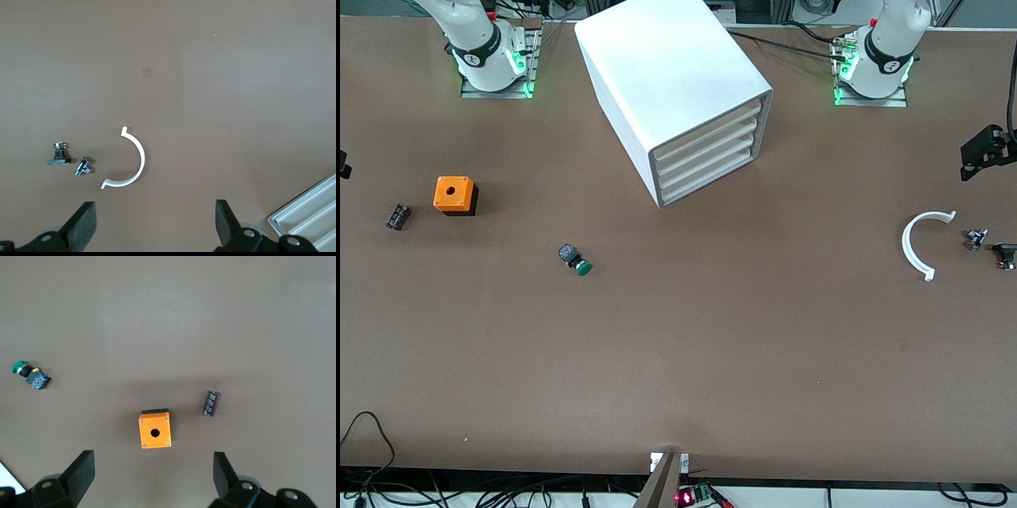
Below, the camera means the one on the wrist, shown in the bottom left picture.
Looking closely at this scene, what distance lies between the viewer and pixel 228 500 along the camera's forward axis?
9.4 centimetres

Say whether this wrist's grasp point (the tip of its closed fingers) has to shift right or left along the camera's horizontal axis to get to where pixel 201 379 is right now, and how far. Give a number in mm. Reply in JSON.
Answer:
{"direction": "right", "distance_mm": 93}

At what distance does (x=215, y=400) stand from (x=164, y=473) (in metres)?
0.263

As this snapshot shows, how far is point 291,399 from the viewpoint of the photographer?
0.538 meters

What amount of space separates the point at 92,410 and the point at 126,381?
0.402 ft

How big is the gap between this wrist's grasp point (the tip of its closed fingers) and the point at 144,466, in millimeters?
451

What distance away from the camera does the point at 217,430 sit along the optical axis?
1.820 ft

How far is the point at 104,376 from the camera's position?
0.522m

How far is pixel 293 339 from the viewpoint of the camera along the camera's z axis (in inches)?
19.96

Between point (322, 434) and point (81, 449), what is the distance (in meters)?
0.669

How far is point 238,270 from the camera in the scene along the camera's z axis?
47.4 cm

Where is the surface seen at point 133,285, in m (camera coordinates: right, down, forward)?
(-0.085, -0.230, 0.479)

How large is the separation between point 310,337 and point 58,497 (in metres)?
0.603

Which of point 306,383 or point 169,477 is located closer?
point 306,383

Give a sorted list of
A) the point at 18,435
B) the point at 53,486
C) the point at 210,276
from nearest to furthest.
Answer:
the point at 53,486, the point at 210,276, the point at 18,435

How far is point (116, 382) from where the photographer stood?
525 millimetres

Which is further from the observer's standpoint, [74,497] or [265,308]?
[265,308]

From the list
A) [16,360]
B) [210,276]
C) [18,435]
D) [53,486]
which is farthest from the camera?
[18,435]

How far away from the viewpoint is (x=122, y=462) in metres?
0.571

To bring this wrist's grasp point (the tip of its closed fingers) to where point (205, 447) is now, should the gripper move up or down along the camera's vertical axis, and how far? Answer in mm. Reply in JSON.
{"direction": "down", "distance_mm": 118}

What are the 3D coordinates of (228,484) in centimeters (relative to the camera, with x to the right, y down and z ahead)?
(3.4, 5.7, 11.3)

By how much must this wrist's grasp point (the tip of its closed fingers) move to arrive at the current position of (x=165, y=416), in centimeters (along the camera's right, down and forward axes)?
(0.2, 1.9, 32.3)

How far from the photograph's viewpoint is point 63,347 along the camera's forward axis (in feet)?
1.661

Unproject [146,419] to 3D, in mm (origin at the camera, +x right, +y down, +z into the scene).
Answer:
(-53, 85, 480)

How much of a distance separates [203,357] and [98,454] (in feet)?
1.286

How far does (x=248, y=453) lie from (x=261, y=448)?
0.039 m

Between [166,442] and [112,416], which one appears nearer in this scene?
[166,442]
